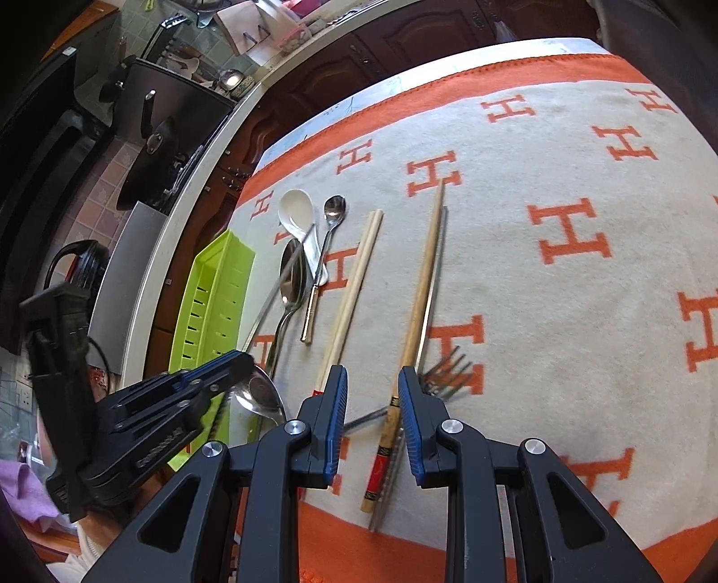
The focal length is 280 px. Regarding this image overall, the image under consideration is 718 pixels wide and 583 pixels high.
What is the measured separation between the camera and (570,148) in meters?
0.14

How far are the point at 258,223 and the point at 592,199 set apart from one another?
388 millimetres

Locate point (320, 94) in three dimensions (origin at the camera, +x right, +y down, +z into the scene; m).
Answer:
(-0.172, -0.718, 0.704)

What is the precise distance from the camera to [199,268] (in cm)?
35.7

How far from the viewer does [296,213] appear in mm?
269

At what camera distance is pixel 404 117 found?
25.9cm

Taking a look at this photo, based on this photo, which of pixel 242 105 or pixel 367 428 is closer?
pixel 367 428

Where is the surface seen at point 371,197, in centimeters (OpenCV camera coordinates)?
(0.0, -10.2, 23.8)

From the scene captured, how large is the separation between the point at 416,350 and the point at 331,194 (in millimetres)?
199

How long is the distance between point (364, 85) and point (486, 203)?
819 mm

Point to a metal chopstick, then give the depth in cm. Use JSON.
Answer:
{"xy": [433, 287], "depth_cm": 17.3}

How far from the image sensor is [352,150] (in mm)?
289

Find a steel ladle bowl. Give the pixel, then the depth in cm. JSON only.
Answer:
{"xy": [258, 395], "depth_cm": 22.3}

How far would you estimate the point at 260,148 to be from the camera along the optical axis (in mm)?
660

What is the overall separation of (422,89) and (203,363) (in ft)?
1.35

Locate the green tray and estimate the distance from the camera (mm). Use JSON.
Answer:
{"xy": [215, 292], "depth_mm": 268}

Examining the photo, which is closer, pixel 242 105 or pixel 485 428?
pixel 485 428

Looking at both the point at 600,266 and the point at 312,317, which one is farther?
the point at 312,317

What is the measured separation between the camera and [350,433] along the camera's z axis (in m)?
0.17

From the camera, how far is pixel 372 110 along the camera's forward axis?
0.996 feet
